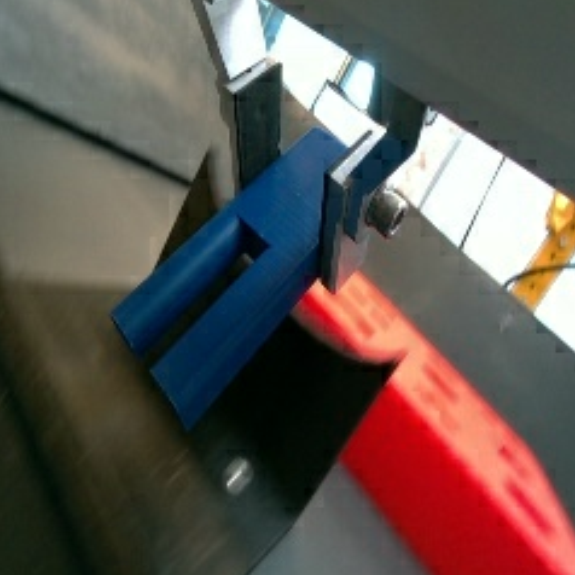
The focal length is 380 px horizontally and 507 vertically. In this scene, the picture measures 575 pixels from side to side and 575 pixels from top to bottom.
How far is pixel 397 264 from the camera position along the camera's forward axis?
22.58 inches

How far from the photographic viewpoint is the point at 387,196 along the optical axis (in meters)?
0.114

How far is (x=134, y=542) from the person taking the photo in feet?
0.349

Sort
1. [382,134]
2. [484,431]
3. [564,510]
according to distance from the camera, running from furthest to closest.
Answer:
[564,510], [484,431], [382,134]

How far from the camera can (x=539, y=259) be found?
551mm

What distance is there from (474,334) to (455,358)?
0.036m

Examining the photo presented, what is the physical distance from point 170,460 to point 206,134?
1.248 ft

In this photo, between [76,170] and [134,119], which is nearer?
[76,170]

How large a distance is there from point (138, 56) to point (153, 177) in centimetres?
9.3

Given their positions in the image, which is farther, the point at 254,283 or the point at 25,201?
the point at 25,201

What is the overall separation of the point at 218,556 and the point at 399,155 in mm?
110

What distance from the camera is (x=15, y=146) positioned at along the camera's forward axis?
0.231 meters

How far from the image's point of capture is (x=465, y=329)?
1.729 ft

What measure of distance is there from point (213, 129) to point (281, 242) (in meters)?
0.383

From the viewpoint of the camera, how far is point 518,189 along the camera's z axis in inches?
70.79

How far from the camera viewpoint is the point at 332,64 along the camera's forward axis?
2.951m

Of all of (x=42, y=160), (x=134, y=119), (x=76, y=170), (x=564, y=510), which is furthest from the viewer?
(x=564, y=510)

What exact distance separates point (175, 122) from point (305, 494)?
13.75 inches

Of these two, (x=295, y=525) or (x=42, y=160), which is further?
(x=42, y=160)

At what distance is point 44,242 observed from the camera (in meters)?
0.184

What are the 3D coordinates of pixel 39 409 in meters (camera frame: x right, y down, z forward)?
(-0.080, 0.030, 0.119)

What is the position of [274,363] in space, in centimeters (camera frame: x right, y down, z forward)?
(-0.6, 2.5, 16.5)

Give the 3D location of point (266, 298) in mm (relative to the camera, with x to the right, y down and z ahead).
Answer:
(-7, 3, 119)
